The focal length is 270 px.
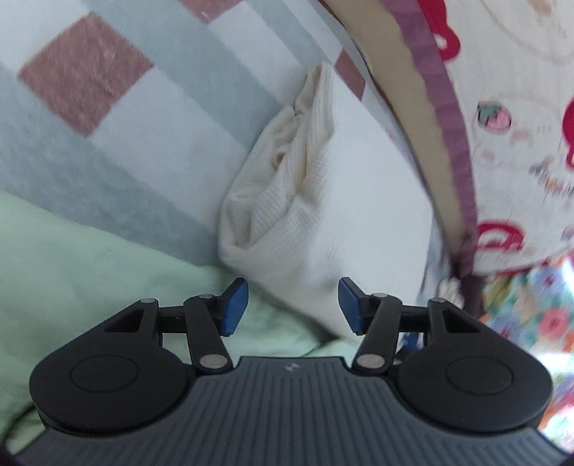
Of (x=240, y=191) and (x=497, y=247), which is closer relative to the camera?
(x=240, y=191)

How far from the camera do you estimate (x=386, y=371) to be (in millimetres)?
57

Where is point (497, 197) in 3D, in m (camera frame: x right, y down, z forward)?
(0.480, -0.055, 0.475)

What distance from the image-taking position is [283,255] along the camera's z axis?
137 millimetres

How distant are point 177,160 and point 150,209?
1.29 inches

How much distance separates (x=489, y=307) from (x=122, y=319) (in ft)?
3.711

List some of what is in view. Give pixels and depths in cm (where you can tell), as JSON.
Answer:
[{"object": "pale green garment", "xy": [90, 280], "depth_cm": 9.7}, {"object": "checked bed cover", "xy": [118, 118], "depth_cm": 11.3}, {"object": "purple frill", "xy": [443, 107], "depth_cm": 37.5}, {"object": "folded white waffle-knit garment", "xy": [334, 200]}]

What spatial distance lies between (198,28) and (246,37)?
46mm

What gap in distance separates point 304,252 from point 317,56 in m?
0.229

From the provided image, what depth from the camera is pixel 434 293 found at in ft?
1.874

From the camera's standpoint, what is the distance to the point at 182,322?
0.284 ft

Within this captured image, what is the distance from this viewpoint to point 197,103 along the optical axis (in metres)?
0.150

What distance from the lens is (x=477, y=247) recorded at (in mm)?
642

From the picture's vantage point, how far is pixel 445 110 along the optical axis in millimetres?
379

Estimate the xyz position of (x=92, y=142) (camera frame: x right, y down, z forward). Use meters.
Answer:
(-0.100, -0.040, 0.103)

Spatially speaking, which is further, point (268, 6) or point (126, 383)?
point (268, 6)

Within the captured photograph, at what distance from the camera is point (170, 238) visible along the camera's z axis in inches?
5.34

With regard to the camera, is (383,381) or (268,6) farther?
(268,6)
